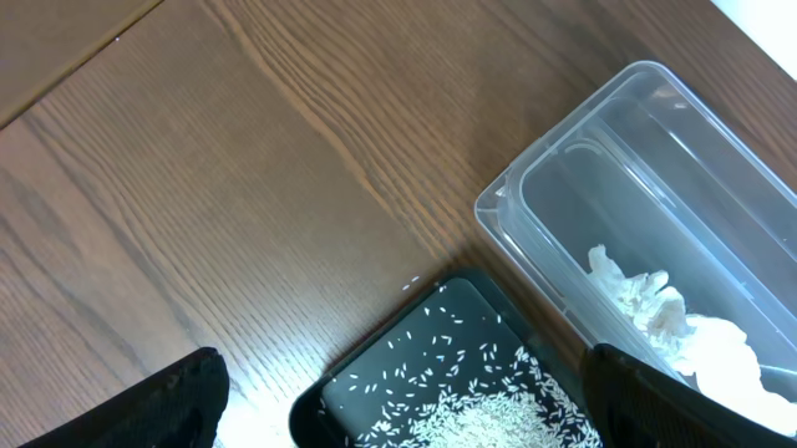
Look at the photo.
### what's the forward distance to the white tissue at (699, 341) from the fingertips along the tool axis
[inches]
6.3 inches

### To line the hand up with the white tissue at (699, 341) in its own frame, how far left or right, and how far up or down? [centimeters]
right by 22.2 centimeters / down by 13.6 centimeters

